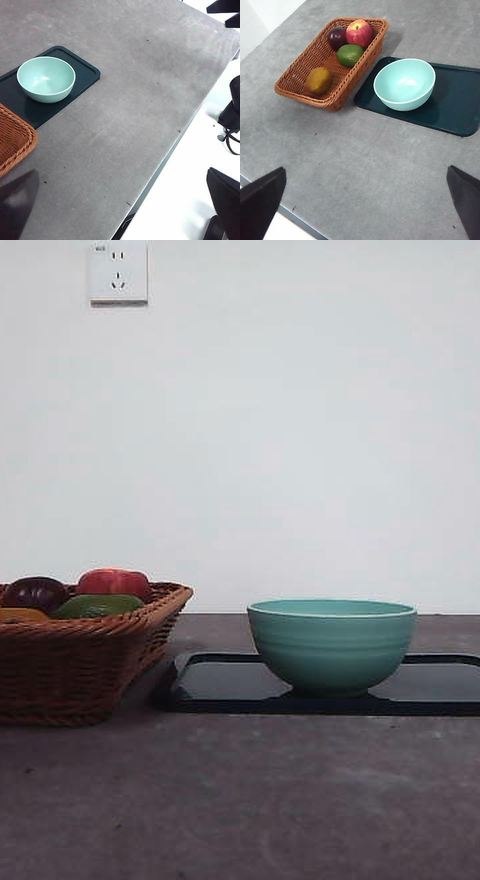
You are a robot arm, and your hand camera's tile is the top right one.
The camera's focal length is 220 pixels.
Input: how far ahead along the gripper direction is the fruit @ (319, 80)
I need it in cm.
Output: I'd say 42.5 cm.
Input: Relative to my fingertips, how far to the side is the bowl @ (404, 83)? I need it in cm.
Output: It comes to 8.3 cm to the right.
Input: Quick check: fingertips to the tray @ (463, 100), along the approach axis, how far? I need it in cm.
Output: About 31.6 cm.
